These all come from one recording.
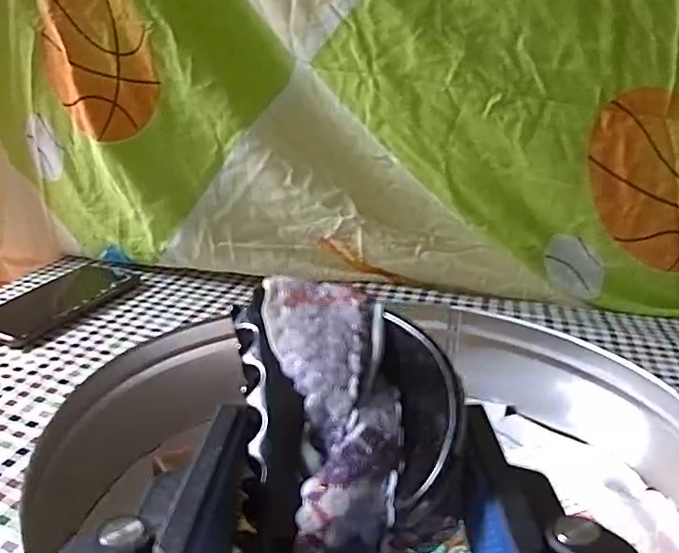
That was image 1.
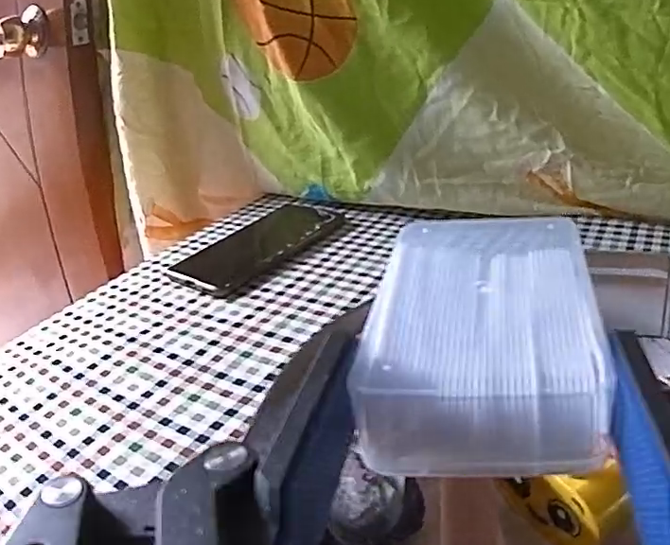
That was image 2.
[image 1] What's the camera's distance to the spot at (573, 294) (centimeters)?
It's roughly 50.9 centimetres from the lens.

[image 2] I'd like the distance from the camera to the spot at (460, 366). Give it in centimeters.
Looks like 11.1 centimetres.

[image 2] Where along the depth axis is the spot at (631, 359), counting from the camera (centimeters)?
About 9.8 centimetres.

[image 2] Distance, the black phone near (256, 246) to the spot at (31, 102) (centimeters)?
42.2 centimetres

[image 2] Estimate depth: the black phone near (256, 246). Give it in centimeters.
Approximately 48.5 centimetres.

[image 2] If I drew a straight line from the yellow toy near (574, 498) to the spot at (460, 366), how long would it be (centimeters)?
They're about 10.3 centimetres apart.

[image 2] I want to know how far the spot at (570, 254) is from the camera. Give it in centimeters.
About 13.5 centimetres.

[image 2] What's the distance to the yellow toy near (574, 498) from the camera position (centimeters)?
Roughly 17.5 centimetres.

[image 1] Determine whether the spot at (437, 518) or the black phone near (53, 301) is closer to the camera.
The closer one is the spot at (437, 518).

